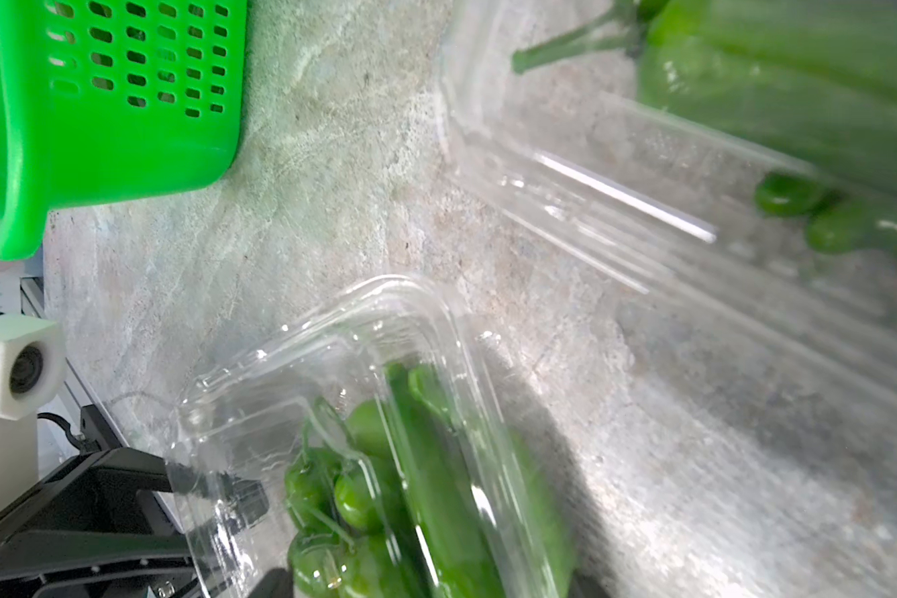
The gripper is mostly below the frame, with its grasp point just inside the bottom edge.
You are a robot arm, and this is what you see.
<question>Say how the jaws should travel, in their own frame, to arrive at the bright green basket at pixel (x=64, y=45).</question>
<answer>124 millimetres to the left; 101 millimetres up; 109 millimetres forward</answer>
